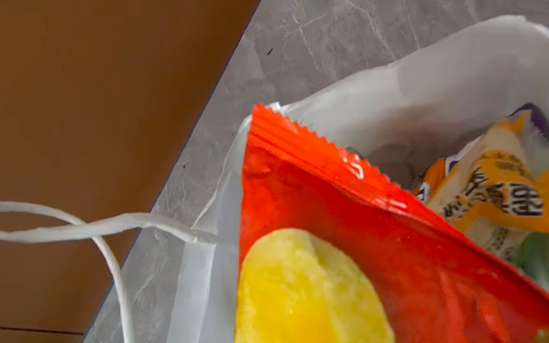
> So how far away from us is the spot at pixel (263, 116) in this picture? Answer in centimeters.
The camera is separated from the spot at pixel (263, 116) by 10.8 cm.
> So how far away from us is the yellow circle located at (363, 289) in this picture? Answer in centimeters.
The camera is separated from the yellow circle located at (363, 289) by 8.2 cm.
> So how far away from us is the spot at pixel (291, 22) in this picture? Answer in centimeters.
The camera is separated from the spot at pixel (291, 22) by 63.5 cm.
> So how far away from us is the spot at pixel (510, 74) in this picture? Answer in centimeters.
The camera is separated from the spot at pixel (510, 74) by 16.8 cm.
> So how far away from us is the spot at pixel (325, 93) in this picture? Answer in centimeters.
The camera is separated from the spot at pixel (325, 93) by 19.5 cm.
> So how far away from us is the spot at pixel (106, 84) in this picture? Answer in centimeters.
The camera is separated from the spot at pixel (106, 84) by 61.7 cm.
> What's the depth to the spot at pixel (385, 12)? Answer in centimeters.
In camera coordinates, the spot at pixel (385, 12) has a depth of 54.3 cm.
